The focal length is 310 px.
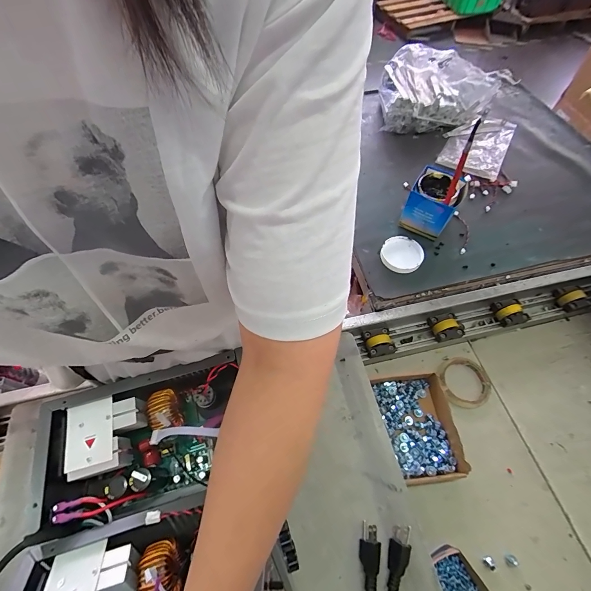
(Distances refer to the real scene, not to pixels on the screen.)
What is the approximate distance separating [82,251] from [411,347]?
1.886 feet

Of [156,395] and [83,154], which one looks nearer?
[83,154]

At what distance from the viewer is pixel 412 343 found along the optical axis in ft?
2.060

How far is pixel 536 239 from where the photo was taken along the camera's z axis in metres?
0.700

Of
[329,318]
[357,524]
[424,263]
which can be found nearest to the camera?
[329,318]

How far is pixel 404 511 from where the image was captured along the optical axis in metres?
0.450

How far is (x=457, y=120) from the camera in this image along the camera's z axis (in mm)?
853

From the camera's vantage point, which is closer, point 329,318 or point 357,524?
point 329,318

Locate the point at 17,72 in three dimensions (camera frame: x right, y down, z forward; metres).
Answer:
(-0.110, -0.088, 0.124)

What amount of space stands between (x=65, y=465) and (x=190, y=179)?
37.8 centimetres

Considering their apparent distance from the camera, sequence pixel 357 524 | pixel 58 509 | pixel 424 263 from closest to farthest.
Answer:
pixel 58 509, pixel 357 524, pixel 424 263

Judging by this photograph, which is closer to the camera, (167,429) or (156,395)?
(167,429)

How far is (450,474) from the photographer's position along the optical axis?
0.518 metres

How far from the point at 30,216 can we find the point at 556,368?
855 mm

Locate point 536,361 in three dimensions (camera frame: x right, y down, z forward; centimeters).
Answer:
(50.0, 13.7, 64.9)

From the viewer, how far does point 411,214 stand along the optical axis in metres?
0.688

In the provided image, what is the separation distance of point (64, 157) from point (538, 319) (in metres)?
0.821

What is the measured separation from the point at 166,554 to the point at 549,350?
2.495 ft

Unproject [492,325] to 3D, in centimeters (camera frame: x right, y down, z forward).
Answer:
(40.6, 6.1, 64.7)

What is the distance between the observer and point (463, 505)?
0.516 m

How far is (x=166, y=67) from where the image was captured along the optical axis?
0.127 metres

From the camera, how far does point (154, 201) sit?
0.173m

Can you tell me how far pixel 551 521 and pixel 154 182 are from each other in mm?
724
